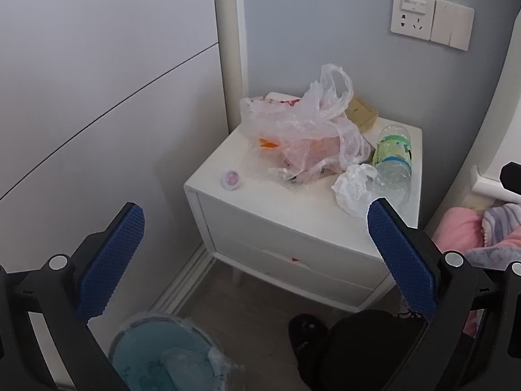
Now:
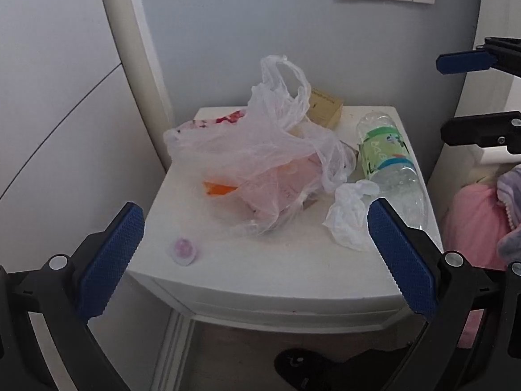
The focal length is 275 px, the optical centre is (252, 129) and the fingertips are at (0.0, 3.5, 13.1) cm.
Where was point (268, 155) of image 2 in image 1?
[306, 128]
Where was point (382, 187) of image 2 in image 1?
[379, 173]
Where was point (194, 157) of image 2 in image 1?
[257, 120]
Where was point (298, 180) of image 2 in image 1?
[323, 153]
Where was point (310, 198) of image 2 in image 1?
[329, 168]
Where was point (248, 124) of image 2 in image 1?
[300, 106]
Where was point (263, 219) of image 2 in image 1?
[292, 170]
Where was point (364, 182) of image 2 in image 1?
[368, 166]
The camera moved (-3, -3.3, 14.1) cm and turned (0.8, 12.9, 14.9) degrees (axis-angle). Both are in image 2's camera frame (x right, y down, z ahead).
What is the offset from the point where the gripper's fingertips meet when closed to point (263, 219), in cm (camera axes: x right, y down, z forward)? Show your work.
Match in image 1: (292, 170)
Lens distortion: too large to triangulate
Estimated depth ≈ 29.7 cm
Right of the camera ≈ 1.2 cm
Down from the camera ≈ 10.1 cm
From the fingertips = (right, down, depth) - fingertips = (1.2, 10.1, 29.7) - (0.0, 3.5, 13.1) = (1.2, 6.6, 16.6) cm
Between the fingers? no
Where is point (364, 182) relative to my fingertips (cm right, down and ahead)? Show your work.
Match in image 1: (368, 166)
Lens distortion: small
With the camera's turn undone = (368, 166) rotated by (-0.8, -12.9, -14.9) degrees = (307, 146)
Parallax in x = 307 - 364 = -57 px
Pixels from centre = 307 - 252 = 55 px
Depth = (focal length × move right - pixels from centre × move ahead) / parallax = (275 × (-3) - 55 × 14.1) / (-57) = (-825 - 775.5) / (-57) = -1600.5 / (-57) = 28.1 cm
Right of the camera ≈ 12.3 cm
Down from the camera ≈ 5.9 cm
From the fingertips = (right, down, depth) - fingertips = (12.3, 5.9, 28.1) - (0.0, 3.5, 13.1) = (12.3, 2.4, 15.0) cm
Between the fingers? no
